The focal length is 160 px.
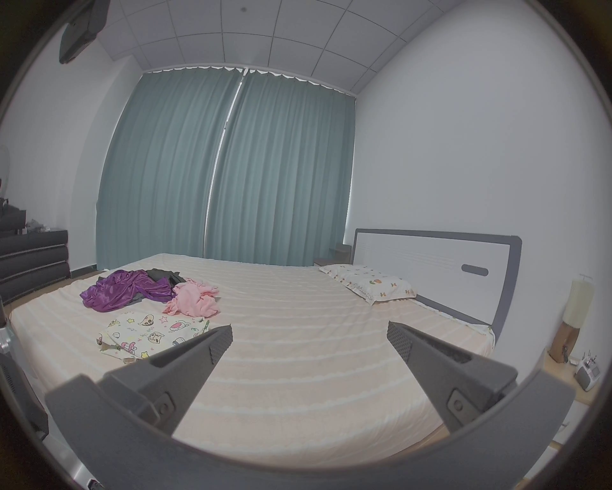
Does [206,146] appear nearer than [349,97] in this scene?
Yes

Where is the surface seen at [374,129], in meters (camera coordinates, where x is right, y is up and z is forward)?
(0.775, 1.302, 1.543)

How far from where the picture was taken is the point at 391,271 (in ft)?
3.93

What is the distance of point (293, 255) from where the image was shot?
1.94 meters

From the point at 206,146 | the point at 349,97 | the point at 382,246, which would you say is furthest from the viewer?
the point at 349,97

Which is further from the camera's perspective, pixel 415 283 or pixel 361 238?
pixel 361 238

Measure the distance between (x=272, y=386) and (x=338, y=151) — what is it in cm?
228.4

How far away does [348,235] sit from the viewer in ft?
6.41

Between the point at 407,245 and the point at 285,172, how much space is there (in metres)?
1.47

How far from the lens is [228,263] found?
136.2 cm

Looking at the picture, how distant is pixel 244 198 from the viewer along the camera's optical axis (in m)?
1.71

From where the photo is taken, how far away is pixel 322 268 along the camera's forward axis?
1454 millimetres

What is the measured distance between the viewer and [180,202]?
150.9 centimetres

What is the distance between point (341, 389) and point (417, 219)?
45.10 inches

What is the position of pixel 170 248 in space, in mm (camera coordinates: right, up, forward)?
(-1520, -36, 1526)

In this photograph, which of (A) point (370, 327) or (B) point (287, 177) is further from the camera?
(B) point (287, 177)

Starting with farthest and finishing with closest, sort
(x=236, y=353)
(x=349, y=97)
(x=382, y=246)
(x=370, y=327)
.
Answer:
(x=349, y=97) → (x=382, y=246) → (x=370, y=327) → (x=236, y=353)

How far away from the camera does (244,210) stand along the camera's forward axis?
172.7cm

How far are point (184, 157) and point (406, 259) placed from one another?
2373 millimetres

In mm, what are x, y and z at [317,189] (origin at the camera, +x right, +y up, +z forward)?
(144, 673, 1924)

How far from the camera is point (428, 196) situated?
941mm

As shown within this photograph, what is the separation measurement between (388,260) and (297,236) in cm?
105.2

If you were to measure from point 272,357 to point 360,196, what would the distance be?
177.4cm
